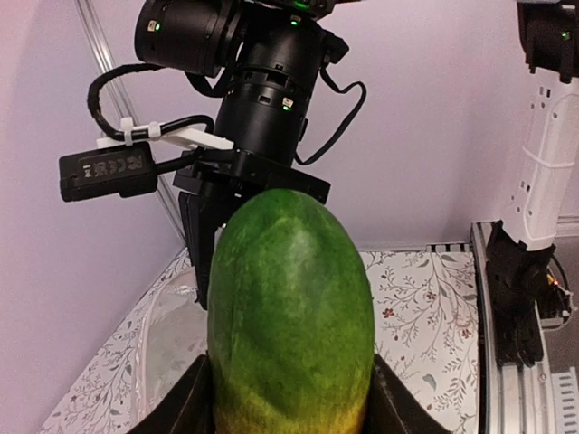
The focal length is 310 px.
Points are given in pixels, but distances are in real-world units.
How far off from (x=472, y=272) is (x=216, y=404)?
0.51 meters

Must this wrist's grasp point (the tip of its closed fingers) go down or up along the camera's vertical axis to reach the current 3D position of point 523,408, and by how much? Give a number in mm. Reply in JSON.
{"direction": "down", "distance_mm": 184}

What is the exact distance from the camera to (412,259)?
0.53 metres

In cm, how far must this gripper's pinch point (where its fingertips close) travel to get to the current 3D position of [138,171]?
11.5

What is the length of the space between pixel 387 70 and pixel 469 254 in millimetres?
353

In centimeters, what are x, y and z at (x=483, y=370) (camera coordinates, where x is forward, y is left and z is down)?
(32.1, -26.5, 21.2)

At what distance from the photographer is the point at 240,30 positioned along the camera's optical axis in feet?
0.57

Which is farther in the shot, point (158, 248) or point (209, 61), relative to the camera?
point (158, 248)

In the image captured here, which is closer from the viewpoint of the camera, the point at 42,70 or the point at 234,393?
the point at 234,393

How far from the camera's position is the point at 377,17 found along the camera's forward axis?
1.355 ft

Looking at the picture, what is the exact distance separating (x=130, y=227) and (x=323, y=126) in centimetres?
51.4

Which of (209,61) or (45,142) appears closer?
(209,61)

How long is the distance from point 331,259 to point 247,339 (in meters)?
0.03

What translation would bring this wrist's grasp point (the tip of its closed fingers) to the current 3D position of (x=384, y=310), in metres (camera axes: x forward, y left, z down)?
(0.365, -0.156, 0.103)

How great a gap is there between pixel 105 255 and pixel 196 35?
0.62m

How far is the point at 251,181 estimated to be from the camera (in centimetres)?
14.9

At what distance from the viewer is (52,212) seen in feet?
1.68

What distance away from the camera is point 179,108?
0.64 meters

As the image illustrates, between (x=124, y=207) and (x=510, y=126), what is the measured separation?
840mm

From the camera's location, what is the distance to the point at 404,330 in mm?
415

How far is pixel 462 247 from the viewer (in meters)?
0.53

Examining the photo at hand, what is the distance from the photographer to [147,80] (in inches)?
24.49

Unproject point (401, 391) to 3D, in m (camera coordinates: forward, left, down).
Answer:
(0.066, -0.029, 0.045)

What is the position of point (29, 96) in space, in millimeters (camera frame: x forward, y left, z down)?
(451, 532, -242)

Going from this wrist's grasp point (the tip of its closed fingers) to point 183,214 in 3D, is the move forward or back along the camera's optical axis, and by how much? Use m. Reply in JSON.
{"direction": "forward", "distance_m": 0.100}

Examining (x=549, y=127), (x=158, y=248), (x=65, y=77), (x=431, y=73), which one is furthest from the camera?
(x=158, y=248)

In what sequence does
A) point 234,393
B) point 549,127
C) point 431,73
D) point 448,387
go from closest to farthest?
point 234,393 → point 549,127 → point 448,387 → point 431,73
